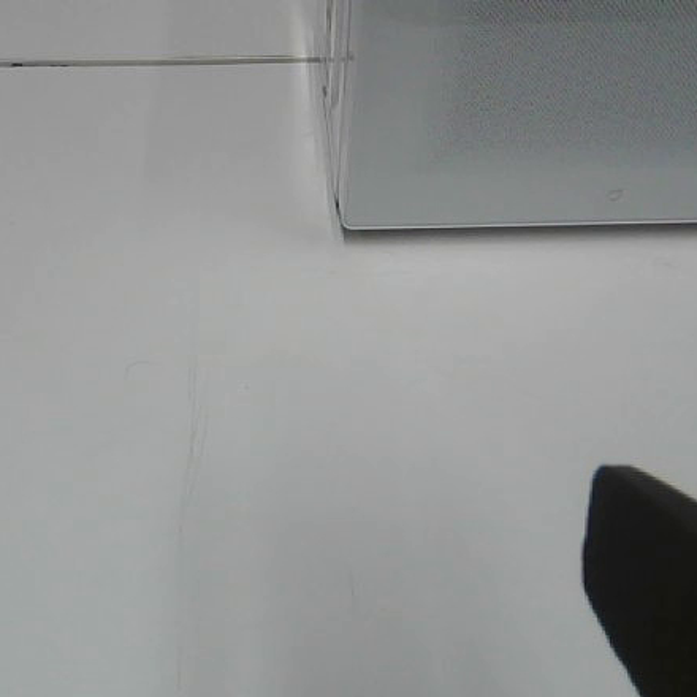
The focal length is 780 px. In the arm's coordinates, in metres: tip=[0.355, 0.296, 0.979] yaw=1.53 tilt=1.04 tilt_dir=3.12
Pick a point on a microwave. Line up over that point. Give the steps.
Microwave: pixel (561, 119)
Where the gripper would land: below the picture
Offset right in the picture ≈ 0.169 m
Offset up in the picture ≈ 0.346 m
Picture right, in the arm's axes = (cos(yaw), sin(yaw)) = (cos(1.53), sin(1.53)) = (0.041, 0.999)
Picture up, in the arm's axes = (-sin(yaw), cos(yaw)) = (-0.999, 0.041)
Move = offset right × picture right + offset up × picture up = 0.169 × (0.041, 0.999) + 0.346 × (-0.999, 0.041) = (-0.339, 0.183) m
Target = tip + move = (0.355, 0.296) + (-0.339, 0.183) = (0.016, 0.479) m
Length of the move = √((-0.339)² + 0.183²) = 0.385 m
Lined up to begin with (within 0.02 m)? 0.385 ≥ 0.02, so no
